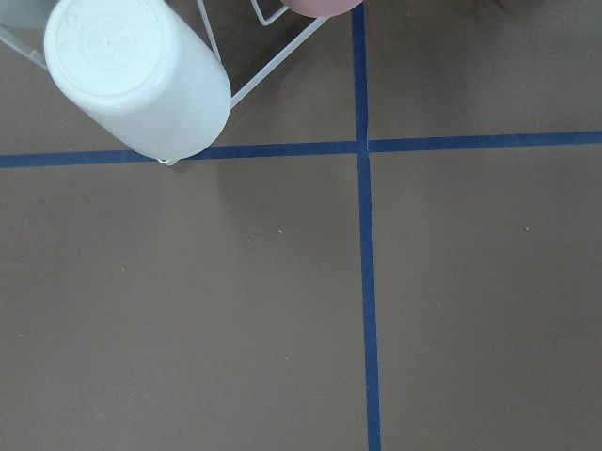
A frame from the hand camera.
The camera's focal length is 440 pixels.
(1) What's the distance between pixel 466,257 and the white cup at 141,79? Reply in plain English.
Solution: Approximately 26.5 cm.
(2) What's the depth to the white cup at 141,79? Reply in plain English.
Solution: It's about 17.8 cm away.
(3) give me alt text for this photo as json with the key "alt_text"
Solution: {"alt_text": "upturned white container on a white wire rack over a grey-brown surface with blue lines"}
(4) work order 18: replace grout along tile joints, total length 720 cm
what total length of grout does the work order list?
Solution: 720 cm
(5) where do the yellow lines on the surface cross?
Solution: the lines are actually blue, and they cross in the upper part of the photo, right of centre.
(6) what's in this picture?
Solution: a white cup-like container sits upside down on a white wire rack, with parts of a pink item and another pale item at the top edge, above a grey-brown surface crossed by blue lines.
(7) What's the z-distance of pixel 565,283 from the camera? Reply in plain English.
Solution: I'd say 33.9 cm.
